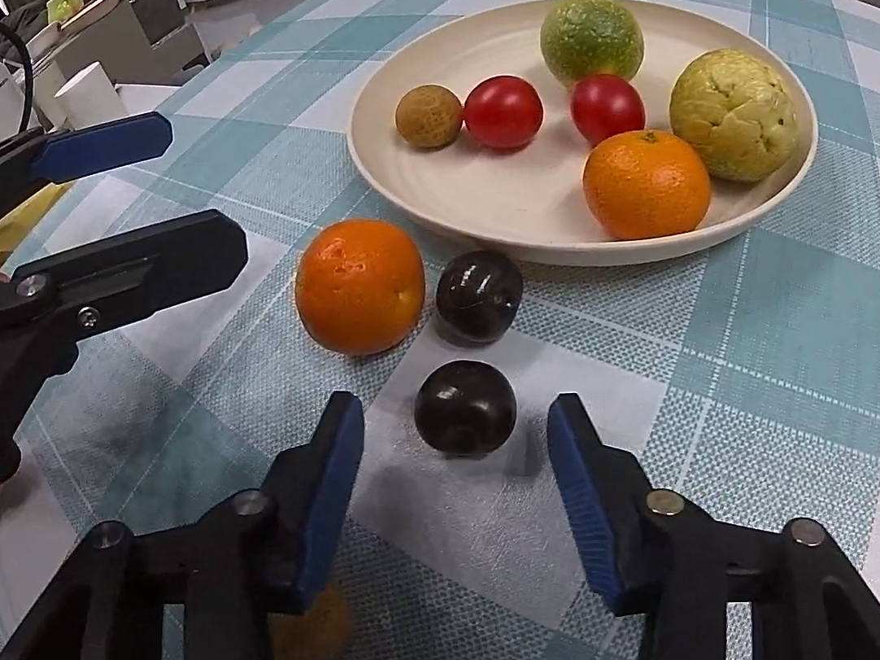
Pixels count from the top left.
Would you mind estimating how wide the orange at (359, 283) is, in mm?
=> ~38 mm
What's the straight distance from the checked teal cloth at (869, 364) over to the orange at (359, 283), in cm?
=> ~15.8 cm
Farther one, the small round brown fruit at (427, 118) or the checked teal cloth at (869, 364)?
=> The small round brown fruit
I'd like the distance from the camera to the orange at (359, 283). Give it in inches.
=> ~5.3 in
